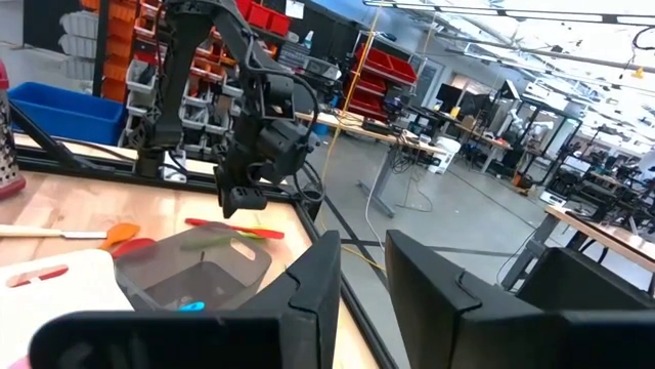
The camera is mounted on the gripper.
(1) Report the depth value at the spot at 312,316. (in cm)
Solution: about 5.5 cm
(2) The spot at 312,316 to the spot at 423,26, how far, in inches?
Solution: about 266.3 in
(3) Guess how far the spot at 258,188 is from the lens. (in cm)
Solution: about 56.8 cm
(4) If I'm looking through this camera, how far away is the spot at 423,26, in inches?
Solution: about 232.7 in
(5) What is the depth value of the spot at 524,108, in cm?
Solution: about 574.1 cm
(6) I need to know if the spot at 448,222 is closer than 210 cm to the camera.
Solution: no
